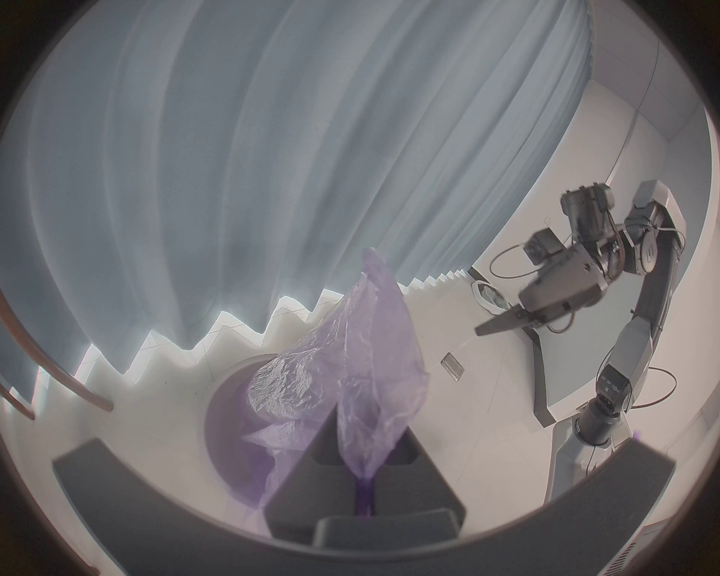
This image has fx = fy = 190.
distance the surface at x=431, y=270 and the surface at x=420, y=209
I need it in cm. Tell me briefly.
Best guess: 57.5 centimeters.

Seen from the camera, which is farther off, the surface at x=344, y=217 or the surface at x=488, y=340? Answer in a sentence.
The surface at x=488, y=340 is more distant.

Tell me if the surface at x=432, y=147 is farther away than the surface at x=265, y=230. Reply YES or NO.
YES

the depth at the surface at x=339, y=183? I need it in cm. Tell me briefly.
Roughly 41.2 centimeters from the viewpoint.

which one closer to camera, the surface at x=431, y=270 or the surface at x=420, y=209? Tell me briefly.
Closer: the surface at x=420, y=209

